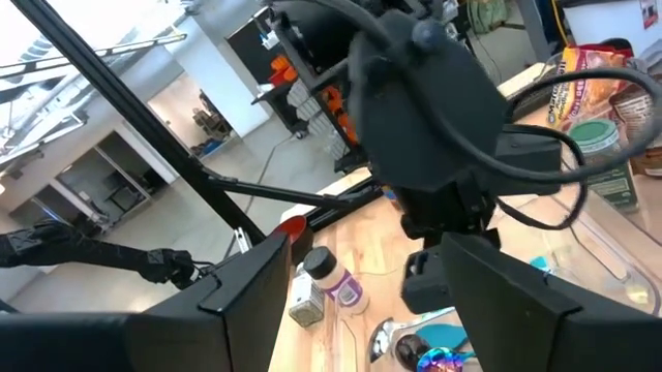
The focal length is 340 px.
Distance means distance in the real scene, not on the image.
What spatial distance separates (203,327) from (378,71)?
12.1cm

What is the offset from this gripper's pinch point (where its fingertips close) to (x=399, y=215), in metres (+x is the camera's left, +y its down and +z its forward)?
(-0.116, 0.033, 0.521)

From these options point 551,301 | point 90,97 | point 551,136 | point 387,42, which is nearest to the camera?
point 551,301

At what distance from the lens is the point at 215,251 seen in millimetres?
3209

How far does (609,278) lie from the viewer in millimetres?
336

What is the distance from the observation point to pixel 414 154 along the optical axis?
15.2 cm

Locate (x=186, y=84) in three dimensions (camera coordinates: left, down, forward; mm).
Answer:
(2233, -1590, 5077)

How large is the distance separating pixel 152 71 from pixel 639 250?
5774mm

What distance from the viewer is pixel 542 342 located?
6.2 centimetres

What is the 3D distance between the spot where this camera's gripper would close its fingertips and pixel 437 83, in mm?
81

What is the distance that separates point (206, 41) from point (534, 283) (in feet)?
18.609

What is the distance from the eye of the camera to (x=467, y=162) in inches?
6.02

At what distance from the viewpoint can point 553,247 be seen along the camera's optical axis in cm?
39.8

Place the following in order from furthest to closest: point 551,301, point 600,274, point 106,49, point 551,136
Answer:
point 106,49 > point 600,274 > point 551,136 > point 551,301

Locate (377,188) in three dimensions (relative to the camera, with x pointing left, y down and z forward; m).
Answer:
(-0.096, 0.001, 0.720)

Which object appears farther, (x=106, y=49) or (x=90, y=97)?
(x=90, y=97)

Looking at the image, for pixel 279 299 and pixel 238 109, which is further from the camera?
pixel 238 109

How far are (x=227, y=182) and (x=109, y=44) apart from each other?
4563 millimetres

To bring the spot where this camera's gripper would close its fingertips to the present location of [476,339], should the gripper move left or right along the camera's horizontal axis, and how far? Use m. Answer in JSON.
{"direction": "right", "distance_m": 0.026}

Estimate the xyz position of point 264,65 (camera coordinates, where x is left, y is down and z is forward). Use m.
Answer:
(0.786, -1.411, 3.830)

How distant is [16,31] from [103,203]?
2.609 metres

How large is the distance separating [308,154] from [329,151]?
770 millimetres

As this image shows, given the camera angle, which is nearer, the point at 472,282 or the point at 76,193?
the point at 472,282

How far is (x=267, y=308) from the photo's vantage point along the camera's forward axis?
8.0cm

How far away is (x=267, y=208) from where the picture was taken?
10.931 ft

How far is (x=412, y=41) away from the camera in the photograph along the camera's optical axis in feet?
0.461

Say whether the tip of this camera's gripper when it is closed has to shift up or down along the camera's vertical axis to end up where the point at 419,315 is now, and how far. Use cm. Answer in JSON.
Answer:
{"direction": "down", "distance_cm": 14.9}
